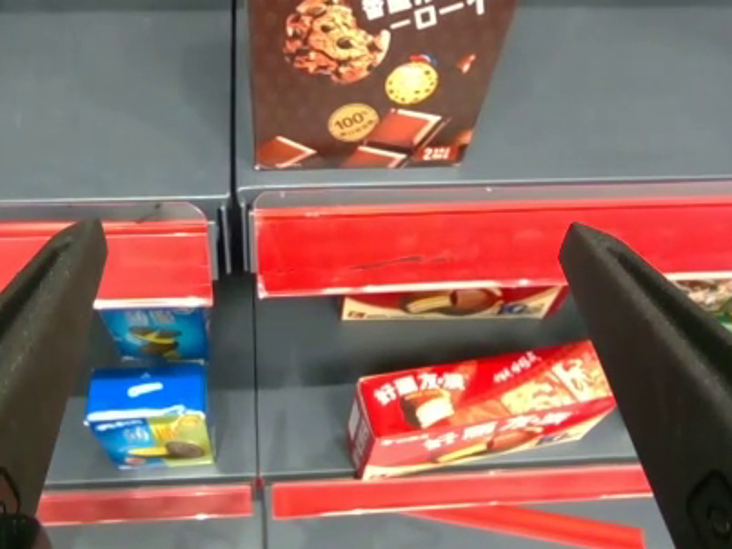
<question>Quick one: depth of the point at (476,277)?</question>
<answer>about 27.3 cm</answer>
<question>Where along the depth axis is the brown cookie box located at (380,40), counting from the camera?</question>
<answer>about 20.6 cm</answer>
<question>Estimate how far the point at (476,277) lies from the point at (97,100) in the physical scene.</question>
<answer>about 19.5 cm</answer>
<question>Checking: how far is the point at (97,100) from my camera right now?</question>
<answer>about 26.8 cm</answer>
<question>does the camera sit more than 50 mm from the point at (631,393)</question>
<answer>yep</answer>
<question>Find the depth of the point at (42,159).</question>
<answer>about 24.4 cm</answer>
